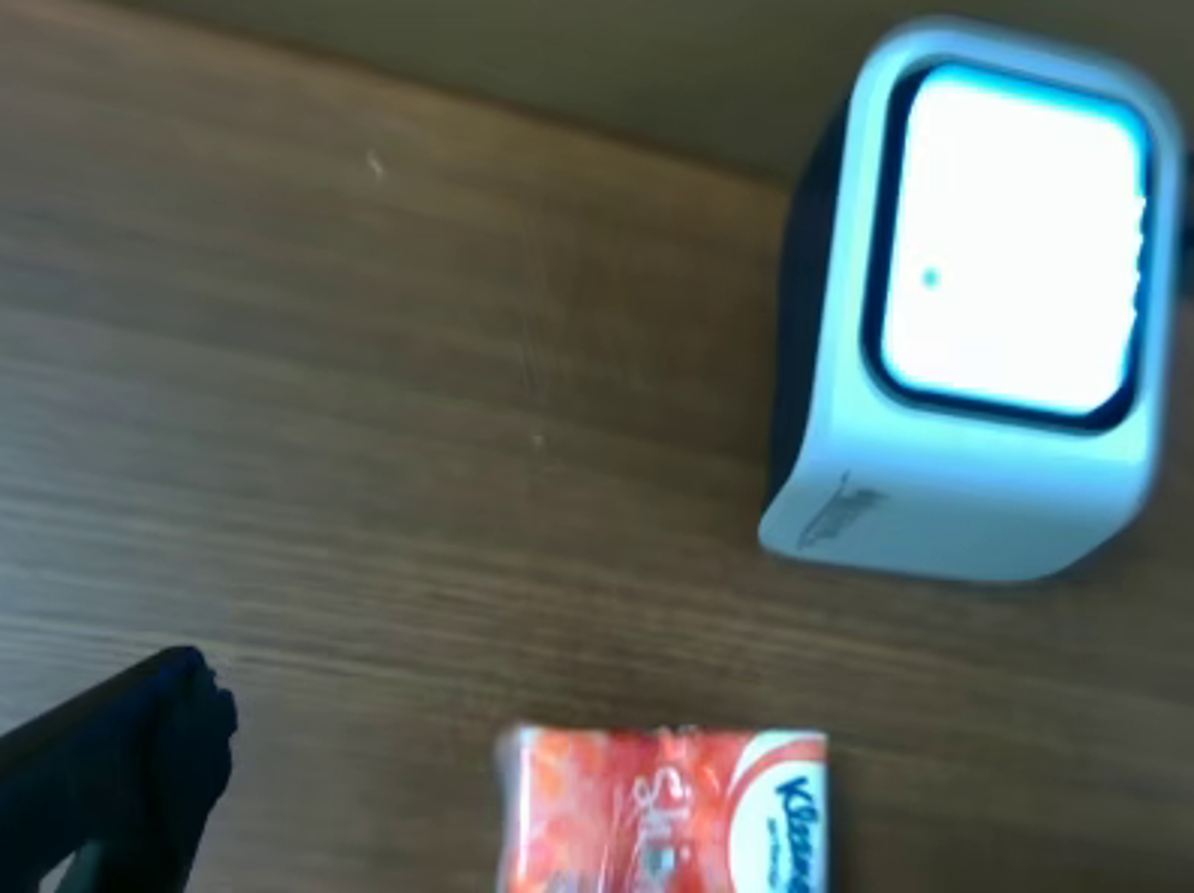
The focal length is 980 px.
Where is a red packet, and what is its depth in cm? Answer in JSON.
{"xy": [648, 813], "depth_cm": 23.1}
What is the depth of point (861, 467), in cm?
22.5
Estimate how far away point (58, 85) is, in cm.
27.6
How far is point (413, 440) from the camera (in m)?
0.260
